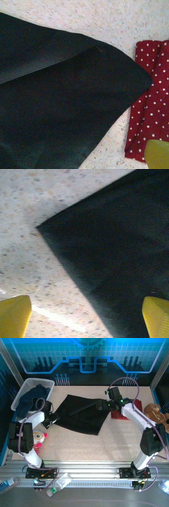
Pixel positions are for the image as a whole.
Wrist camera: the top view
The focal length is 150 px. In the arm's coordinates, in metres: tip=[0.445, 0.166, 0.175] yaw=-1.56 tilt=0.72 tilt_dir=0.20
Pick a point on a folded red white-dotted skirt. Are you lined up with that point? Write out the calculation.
Folded red white-dotted skirt: pixel (163, 109)
Going straight down, the gripper lands at: (84, 136)
Gap right in the picture ~ 0.113 m
Gap up in the picture ~ 0.037 m
Picture right, in the arm's axes = (cos(yaw), sin(yaw)) = (cos(-1.56), sin(-1.56)) = (0.011, -1.000)
Picture up, in the arm's axes = (-sin(yaw), cos(yaw)) = (1.000, 0.011)
Move = gap right * picture right + gap up * picture up = 0.113 * (0.011, -1.000) + 0.037 * (1.000, 0.011) = (0.038, -0.113) m
Target = tip + move = (0.445, 0.166) + (0.038, -0.113) = (0.483, 0.053) m
Distance to move = sqrt(0.038**2 + (-0.113)**2) = 0.119 m
Lined up (within 0.02 m)? 0.119 >= 0.02, so no
